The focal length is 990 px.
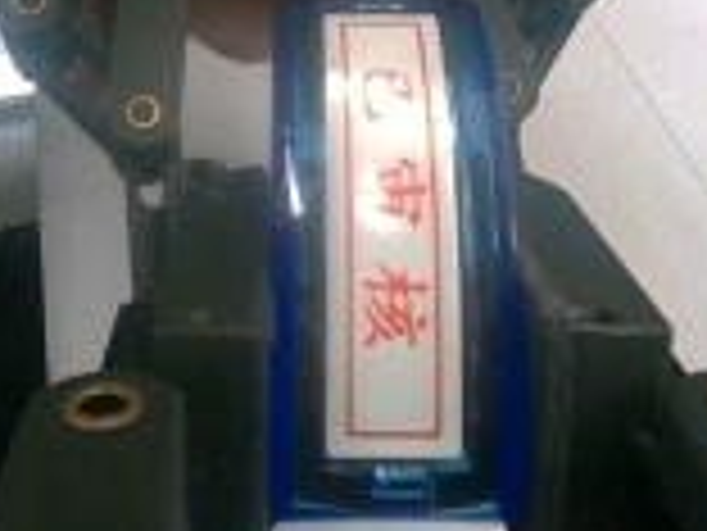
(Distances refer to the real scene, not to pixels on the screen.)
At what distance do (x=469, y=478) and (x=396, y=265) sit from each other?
20 millimetres

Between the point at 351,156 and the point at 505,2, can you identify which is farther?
the point at 505,2

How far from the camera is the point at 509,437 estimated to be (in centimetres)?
8.8

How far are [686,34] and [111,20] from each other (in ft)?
0.827

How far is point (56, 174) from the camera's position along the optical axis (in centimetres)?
31.0

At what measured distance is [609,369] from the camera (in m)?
0.078

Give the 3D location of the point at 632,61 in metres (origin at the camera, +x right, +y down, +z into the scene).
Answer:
(0.094, -0.070, 0.338)

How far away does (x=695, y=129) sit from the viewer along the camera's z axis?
318mm

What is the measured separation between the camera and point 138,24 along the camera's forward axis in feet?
0.453

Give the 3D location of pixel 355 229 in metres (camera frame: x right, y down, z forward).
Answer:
(0.000, -0.003, 0.090)

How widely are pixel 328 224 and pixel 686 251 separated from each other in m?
0.220

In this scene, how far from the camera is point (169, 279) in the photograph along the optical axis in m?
0.085

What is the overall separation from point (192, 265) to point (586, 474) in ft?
0.122

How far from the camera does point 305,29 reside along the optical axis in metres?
0.101

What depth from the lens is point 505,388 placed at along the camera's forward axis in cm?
8.9

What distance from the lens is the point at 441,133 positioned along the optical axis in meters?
0.094

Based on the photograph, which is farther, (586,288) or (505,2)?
(505,2)

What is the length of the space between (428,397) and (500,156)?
0.078 feet

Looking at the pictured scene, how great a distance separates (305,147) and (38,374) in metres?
0.283

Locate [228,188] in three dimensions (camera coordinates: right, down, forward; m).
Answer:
(-0.014, -0.009, 0.109)
